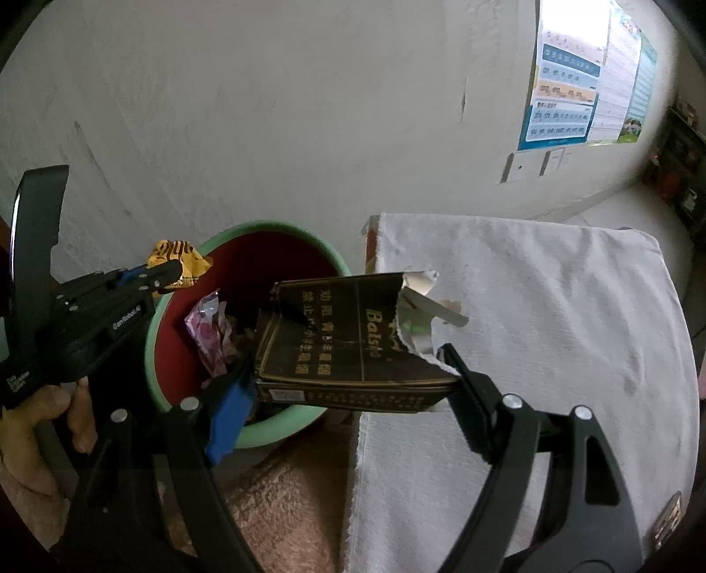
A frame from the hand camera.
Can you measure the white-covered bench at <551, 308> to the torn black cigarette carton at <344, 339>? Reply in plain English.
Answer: A straight line from the white-covered bench at <551, 308> to the torn black cigarette carton at <344, 339> would be 251 mm long.
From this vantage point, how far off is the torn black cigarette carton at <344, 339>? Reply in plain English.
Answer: In this image, the depth of the torn black cigarette carton at <344, 339> is roughly 102 mm.
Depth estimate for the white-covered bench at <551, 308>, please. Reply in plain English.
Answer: Measured from the camera, the white-covered bench at <551, 308> is 230 mm away.
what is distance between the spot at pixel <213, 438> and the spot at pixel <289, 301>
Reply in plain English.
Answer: The distance separating the spot at pixel <213, 438> and the spot at pixel <289, 301> is roughly 63 mm.
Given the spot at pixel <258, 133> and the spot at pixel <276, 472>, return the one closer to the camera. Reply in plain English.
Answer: When the spot at pixel <258, 133> and the spot at pixel <276, 472> are compared by distance to the camera, the closer is the spot at pixel <276, 472>.
